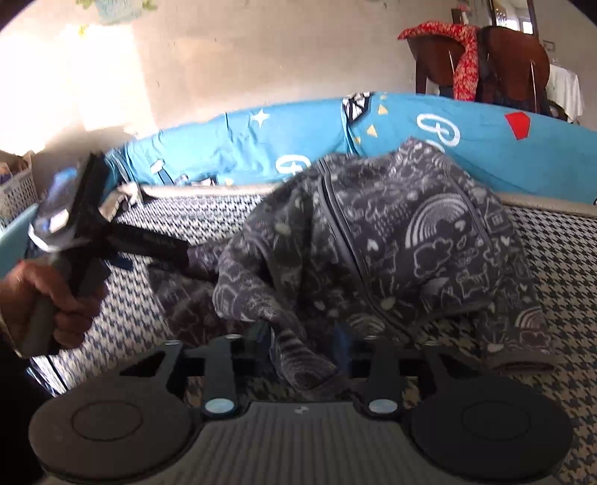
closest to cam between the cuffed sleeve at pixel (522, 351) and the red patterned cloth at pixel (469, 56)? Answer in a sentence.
In this photo, of the cuffed sleeve at pixel (522, 351) and the red patterned cloth at pixel (469, 56), the one closer to the camera is the cuffed sleeve.
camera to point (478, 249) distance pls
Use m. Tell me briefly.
Along the camera's viewing axis, point (478, 249) is 0.253 m out.
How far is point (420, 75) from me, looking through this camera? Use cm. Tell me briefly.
The camera sees point (420, 75) at a depth of 118.1 cm.
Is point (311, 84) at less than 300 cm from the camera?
Yes.
